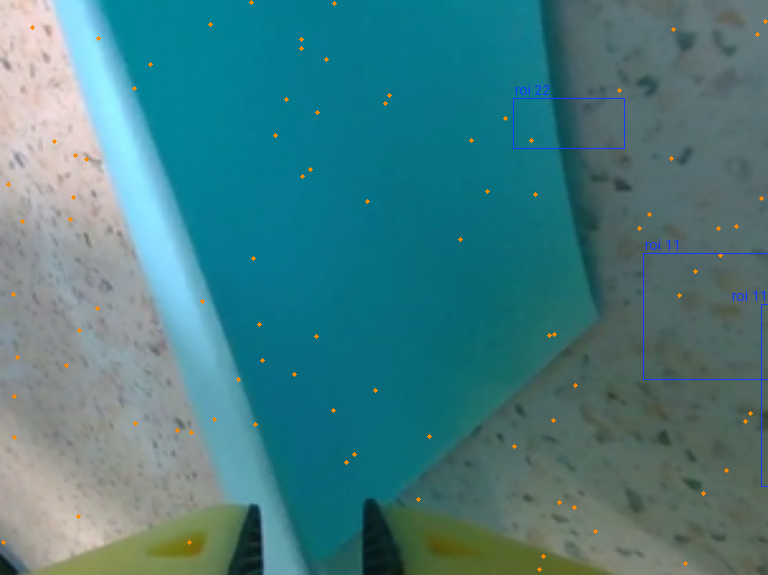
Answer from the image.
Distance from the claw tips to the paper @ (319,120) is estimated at 5.2 centimeters.
